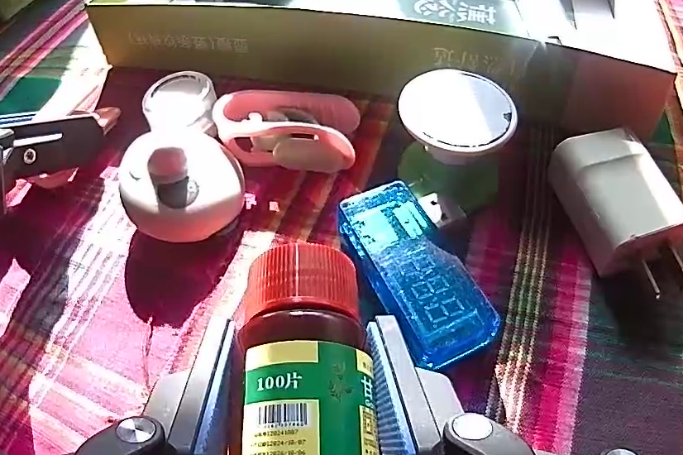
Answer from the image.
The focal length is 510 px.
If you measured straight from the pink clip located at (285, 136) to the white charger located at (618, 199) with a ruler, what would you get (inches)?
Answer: 4.1 inches.
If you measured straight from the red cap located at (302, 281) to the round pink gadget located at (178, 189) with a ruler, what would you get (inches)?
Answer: 2.2 inches.
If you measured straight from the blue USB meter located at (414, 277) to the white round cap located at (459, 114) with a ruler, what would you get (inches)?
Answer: 1.9 inches.
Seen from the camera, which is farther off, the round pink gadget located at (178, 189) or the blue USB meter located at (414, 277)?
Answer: The round pink gadget.
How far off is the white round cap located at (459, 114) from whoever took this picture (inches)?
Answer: 5.3 inches.
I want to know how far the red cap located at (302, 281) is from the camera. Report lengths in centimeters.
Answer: 11.1 centimeters.
